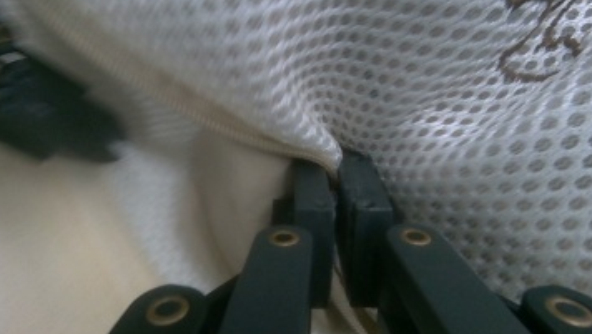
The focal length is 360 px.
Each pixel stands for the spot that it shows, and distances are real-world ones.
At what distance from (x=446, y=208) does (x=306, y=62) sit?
0.164 ft

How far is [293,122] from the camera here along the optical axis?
90 mm

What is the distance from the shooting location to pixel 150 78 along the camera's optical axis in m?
0.09

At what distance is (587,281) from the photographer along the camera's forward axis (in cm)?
7.5

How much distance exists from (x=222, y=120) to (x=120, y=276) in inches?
2.49

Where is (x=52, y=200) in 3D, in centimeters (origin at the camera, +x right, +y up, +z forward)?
(-7.9, -1.1, 11.7)

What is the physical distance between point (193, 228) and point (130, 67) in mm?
60

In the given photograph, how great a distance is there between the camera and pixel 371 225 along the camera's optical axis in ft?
0.25

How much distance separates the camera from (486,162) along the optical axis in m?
0.08

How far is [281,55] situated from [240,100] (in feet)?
0.05

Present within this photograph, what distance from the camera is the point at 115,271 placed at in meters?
0.12

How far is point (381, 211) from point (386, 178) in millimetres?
24

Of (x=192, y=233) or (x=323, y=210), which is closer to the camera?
(x=323, y=210)

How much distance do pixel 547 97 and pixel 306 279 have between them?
6.7cm

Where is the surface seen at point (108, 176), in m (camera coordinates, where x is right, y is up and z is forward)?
(-0.062, -0.003, 0.120)

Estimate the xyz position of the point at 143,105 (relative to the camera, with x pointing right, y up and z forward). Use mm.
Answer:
(-43, 18, 102)

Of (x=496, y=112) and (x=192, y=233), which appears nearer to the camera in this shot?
(x=496, y=112)

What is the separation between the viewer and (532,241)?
3.11 inches

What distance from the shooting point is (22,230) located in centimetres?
10.9

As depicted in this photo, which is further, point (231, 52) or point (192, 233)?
point (192, 233)

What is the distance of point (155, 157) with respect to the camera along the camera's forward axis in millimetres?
120
